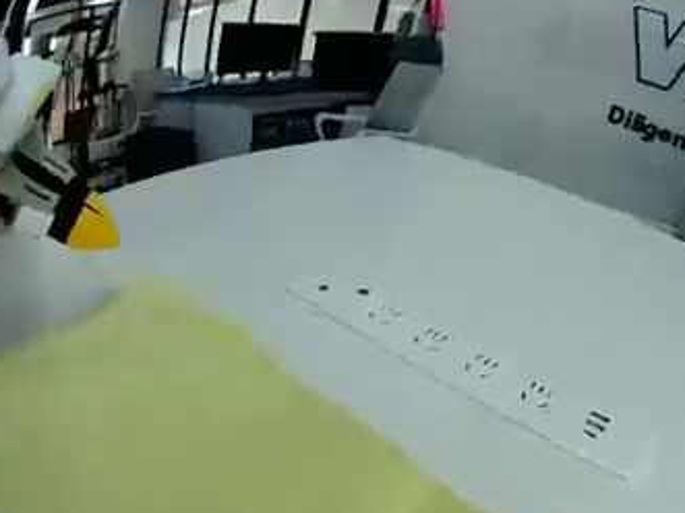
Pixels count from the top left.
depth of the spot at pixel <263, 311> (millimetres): 320
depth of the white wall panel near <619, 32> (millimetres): 1807
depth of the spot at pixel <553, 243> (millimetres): 485
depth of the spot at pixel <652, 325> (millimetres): 326
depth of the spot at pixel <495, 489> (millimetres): 179
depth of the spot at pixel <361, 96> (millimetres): 2416
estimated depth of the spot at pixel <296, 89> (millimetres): 2330
